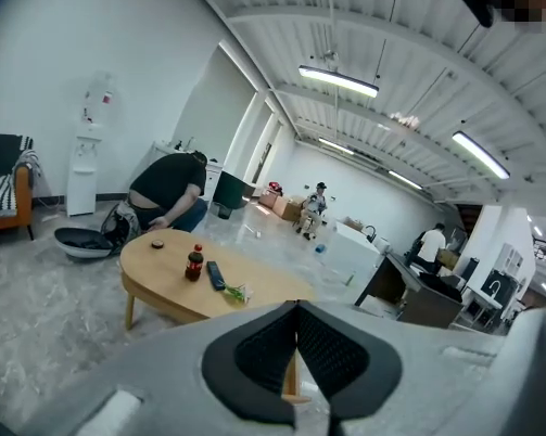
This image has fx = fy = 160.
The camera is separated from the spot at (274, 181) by 535 centimeters.
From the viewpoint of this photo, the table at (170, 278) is 60 centimeters away.
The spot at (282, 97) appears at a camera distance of 348 centimeters.
